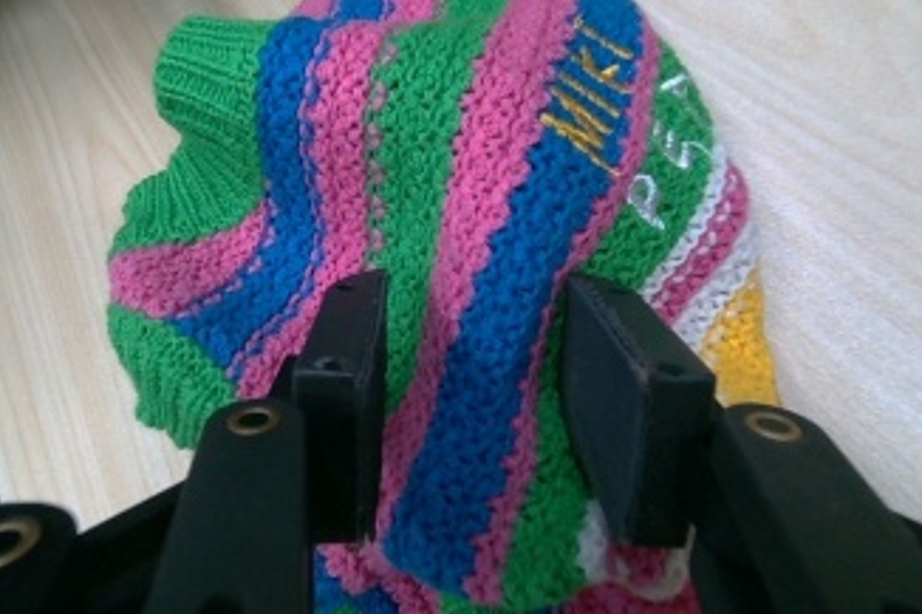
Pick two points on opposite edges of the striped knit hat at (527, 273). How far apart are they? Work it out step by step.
Actual size ~ 12.8 cm
Opposite edges: (111, 273), (753, 273)
Size in pixels = 753 - 111 = 642 px
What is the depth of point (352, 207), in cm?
10.8
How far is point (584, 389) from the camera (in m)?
0.084
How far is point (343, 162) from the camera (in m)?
0.102
